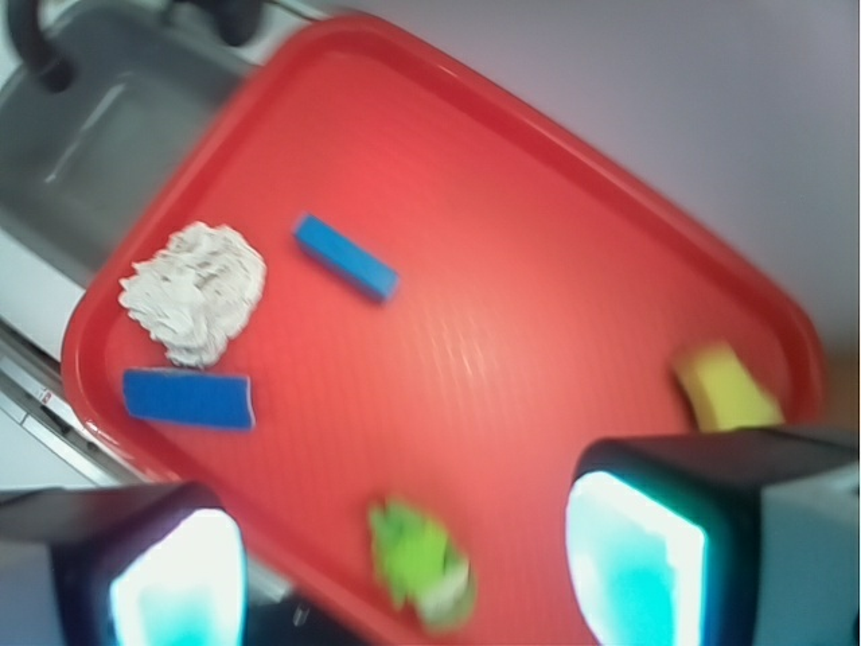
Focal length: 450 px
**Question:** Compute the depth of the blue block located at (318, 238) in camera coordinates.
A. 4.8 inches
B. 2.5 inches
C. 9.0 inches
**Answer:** C

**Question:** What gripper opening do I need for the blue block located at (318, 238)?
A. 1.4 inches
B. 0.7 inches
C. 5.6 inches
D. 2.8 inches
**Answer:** B

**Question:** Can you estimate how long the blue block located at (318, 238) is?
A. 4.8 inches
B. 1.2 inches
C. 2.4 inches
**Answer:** C

